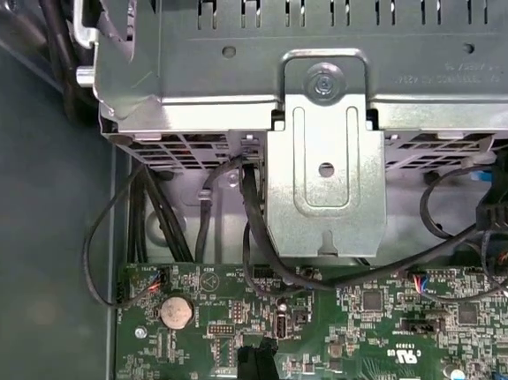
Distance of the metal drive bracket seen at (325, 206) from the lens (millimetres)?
144 millimetres.
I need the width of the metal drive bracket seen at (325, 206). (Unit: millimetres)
48 millimetres.
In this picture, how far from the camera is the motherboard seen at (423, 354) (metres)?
0.217 metres.
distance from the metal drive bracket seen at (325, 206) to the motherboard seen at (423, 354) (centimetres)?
14.1 centimetres.
